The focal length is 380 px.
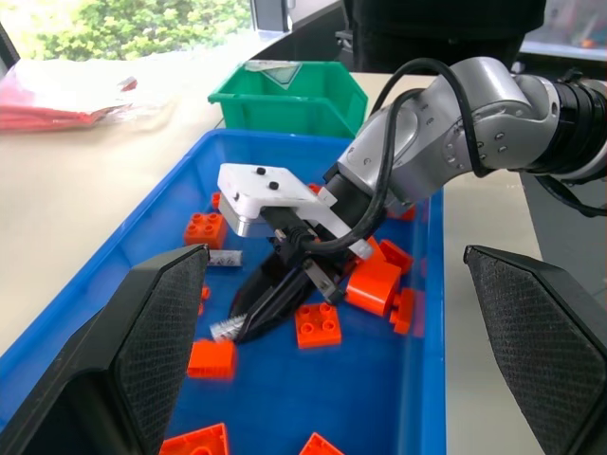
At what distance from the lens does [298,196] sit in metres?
0.207

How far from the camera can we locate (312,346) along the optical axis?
0.250 meters

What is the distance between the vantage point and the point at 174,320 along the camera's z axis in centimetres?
7.7

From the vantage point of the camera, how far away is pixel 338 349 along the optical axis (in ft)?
0.818

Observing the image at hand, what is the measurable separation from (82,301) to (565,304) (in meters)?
0.248

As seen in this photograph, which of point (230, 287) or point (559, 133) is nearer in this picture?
point (559, 133)

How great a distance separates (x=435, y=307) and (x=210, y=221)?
0.198 metres

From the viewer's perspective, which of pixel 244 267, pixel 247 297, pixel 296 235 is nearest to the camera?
pixel 296 235

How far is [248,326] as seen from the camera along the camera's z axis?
0.246 m

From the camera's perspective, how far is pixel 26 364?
19.8 cm

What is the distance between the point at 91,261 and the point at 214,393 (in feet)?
0.384

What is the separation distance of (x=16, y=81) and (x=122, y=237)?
0.508 metres

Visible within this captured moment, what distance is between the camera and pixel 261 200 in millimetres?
195

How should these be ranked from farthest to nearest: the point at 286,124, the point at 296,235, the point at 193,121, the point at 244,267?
the point at 193,121, the point at 286,124, the point at 244,267, the point at 296,235

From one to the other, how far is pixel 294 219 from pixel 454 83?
11.4 centimetres

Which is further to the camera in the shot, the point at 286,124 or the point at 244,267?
the point at 286,124

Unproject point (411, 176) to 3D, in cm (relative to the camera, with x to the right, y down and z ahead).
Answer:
(6.4, -3.3, 22.3)

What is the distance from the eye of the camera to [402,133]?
219 millimetres

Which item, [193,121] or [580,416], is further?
[193,121]

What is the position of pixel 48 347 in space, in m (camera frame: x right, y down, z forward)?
(-0.144, 0.065, 0.210)

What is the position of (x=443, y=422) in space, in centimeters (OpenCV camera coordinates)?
(6.1, 8.2, 16.1)

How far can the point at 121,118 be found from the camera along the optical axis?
54.2cm

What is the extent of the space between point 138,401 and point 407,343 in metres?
0.212
